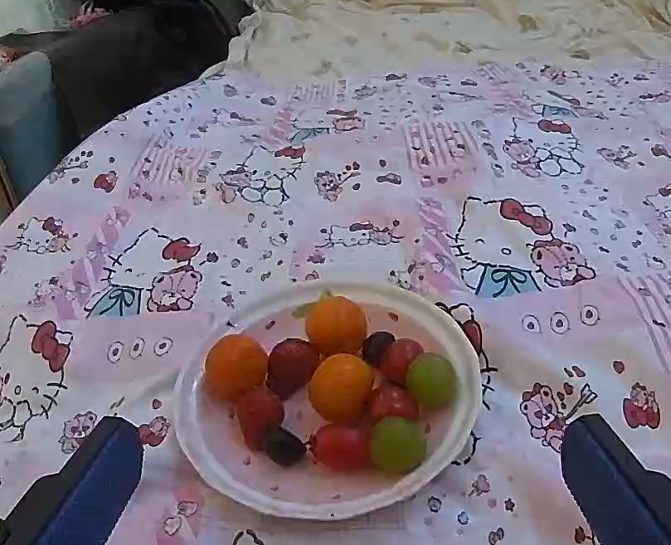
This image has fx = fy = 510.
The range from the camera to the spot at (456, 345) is 0.339 m.
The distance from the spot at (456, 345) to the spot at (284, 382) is 0.119 m.
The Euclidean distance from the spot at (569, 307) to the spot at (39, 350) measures 0.419 m.
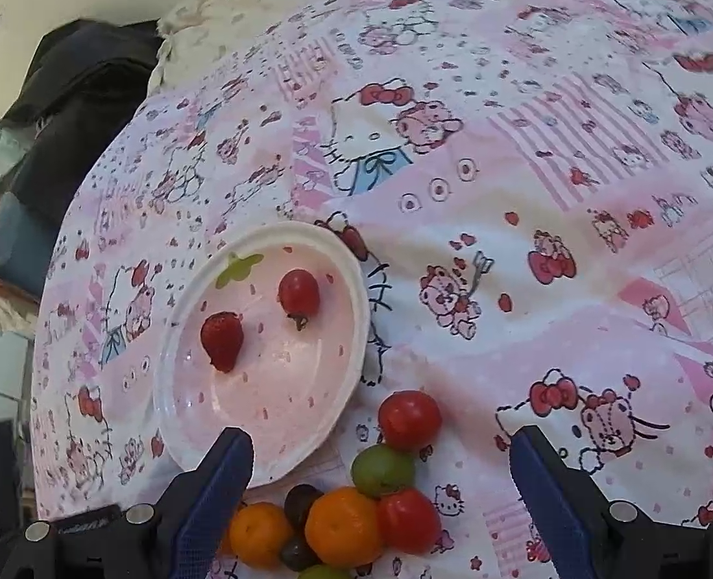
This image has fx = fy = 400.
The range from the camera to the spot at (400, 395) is 0.199 m.
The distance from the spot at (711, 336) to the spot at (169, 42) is 1.428 m.
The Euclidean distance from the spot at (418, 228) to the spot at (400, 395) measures 0.106 m.
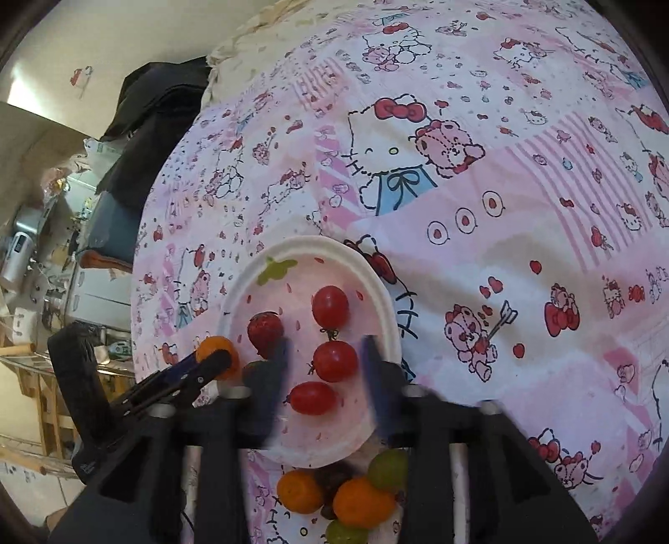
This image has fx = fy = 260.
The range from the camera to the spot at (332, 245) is 0.203 m.
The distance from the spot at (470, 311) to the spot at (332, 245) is 0.114 m.
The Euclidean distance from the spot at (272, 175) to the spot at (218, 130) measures 0.338 m.
